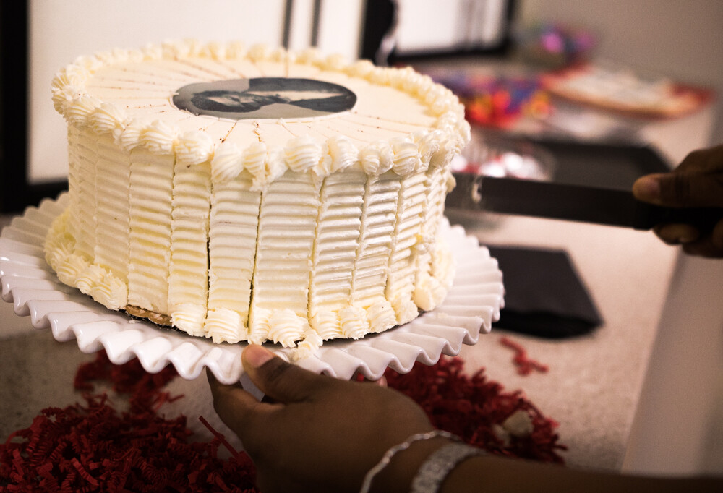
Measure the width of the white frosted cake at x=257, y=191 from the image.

22.3 cm

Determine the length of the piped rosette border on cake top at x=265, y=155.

24.2 cm

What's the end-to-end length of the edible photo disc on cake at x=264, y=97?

11.9 cm

